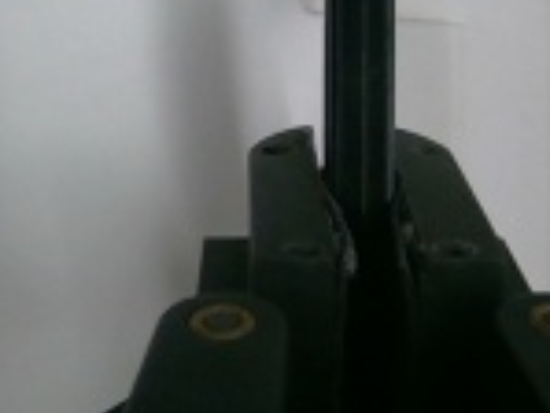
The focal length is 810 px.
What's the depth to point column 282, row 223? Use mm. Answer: 86
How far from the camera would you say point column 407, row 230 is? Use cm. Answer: 8.5
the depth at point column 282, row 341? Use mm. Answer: 71
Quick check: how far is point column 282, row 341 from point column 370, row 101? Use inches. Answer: 1.3
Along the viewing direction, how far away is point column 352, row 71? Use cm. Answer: 9.0
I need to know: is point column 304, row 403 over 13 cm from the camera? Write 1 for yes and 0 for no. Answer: 0
